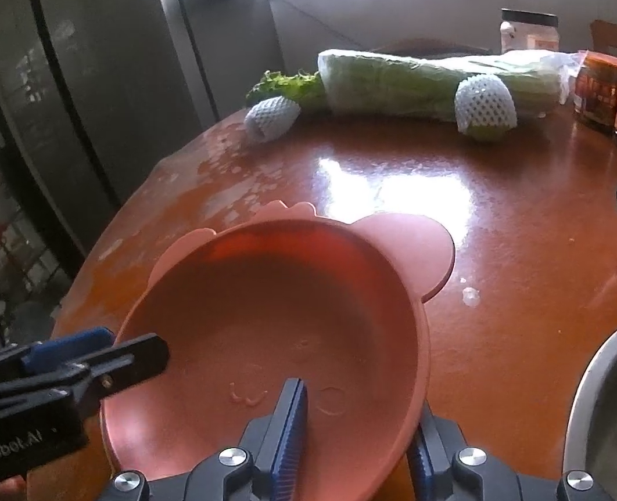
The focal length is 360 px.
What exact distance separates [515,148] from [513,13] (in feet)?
0.99

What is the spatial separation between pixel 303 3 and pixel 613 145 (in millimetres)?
1264

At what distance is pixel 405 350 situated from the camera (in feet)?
0.35

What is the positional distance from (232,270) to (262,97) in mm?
346

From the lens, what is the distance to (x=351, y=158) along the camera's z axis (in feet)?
1.14

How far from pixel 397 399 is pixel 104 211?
139.4 cm

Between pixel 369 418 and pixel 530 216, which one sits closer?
pixel 369 418

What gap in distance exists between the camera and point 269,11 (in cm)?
116.5

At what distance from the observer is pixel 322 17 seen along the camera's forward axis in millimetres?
1183

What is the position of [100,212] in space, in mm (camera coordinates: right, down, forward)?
(-814, -168, 1226)

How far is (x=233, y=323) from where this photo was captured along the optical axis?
0.17 metres

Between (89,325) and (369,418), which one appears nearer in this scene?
(369,418)

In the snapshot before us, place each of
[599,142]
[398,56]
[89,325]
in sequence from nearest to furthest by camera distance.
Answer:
[89,325] < [599,142] < [398,56]

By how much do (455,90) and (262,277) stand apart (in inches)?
12.04

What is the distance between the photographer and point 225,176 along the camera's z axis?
0.39 meters

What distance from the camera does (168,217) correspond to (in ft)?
1.14

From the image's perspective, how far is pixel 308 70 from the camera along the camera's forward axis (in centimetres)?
133.6

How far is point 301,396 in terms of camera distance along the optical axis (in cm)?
11.0

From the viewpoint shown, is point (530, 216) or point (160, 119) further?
point (160, 119)

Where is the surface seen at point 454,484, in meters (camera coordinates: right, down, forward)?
(0.033, 0.054, 0.065)

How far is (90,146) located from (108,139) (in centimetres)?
10.9

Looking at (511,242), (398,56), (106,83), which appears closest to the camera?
(511,242)

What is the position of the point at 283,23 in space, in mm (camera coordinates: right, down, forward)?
(-127, -908, 1223)
